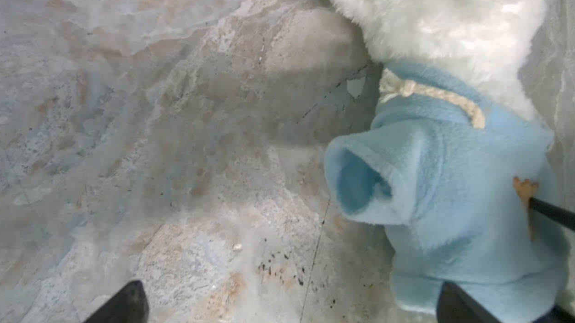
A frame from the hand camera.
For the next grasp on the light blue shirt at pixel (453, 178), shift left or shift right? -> Hmm, right.
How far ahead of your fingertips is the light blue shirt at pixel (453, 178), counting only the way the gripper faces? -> Roughly 5.8 cm ahead of the tips.
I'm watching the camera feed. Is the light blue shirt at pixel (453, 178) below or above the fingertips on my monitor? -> The light blue shirt at pixel (453, 178) appears above the fingertips in the image.
